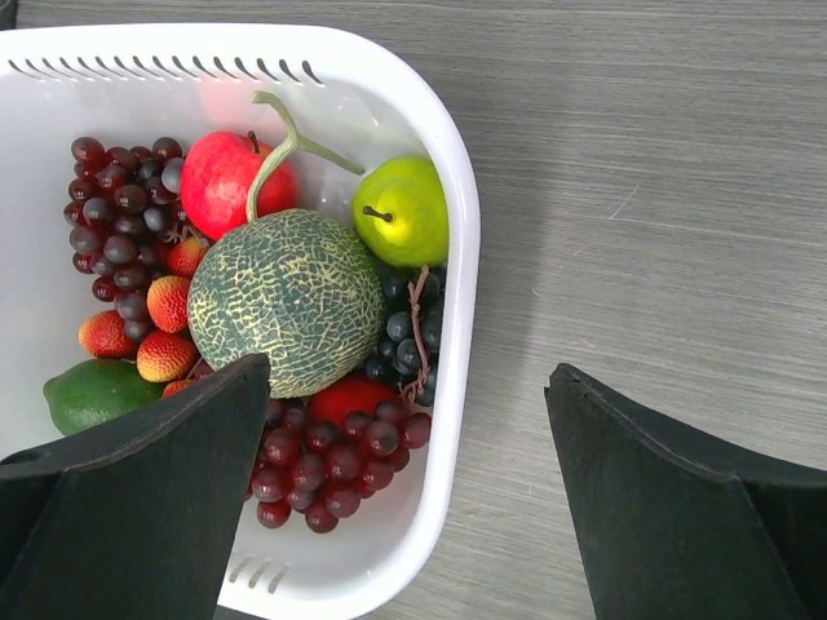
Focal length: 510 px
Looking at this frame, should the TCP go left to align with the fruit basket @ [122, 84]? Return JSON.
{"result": true}
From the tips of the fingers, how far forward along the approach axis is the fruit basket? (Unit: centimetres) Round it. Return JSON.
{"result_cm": 20}
